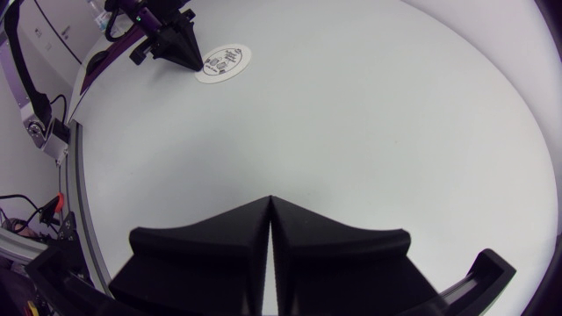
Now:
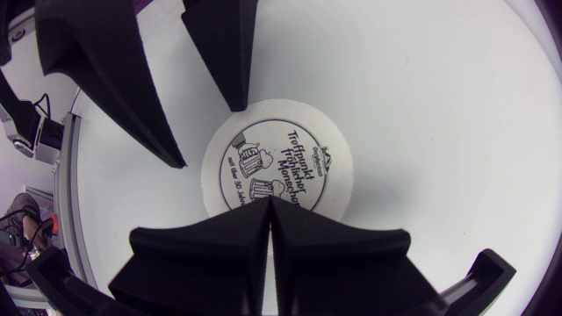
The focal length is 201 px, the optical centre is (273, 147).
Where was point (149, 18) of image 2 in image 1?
hidden
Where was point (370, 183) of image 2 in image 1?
[280, 89]
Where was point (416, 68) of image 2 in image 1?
[300, 49]
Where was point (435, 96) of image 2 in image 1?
[309, 56]
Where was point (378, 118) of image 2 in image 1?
[280, 69]
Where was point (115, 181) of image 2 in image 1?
[133, 140]
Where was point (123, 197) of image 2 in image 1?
[142, 144]
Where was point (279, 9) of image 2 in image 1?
[232, 38]
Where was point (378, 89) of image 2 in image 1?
[280, 60]
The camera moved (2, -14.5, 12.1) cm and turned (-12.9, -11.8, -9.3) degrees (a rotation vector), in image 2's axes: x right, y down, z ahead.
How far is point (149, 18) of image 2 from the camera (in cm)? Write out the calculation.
Same point in image 1: hidden, so can't triangulate
Depth by eye ≈ 27.8 cm
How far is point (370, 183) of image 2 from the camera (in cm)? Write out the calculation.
Same point in image 1: (280, 89)
Lens distortion: too large to triangulate
Depth by eye ≈ 10.4 cm
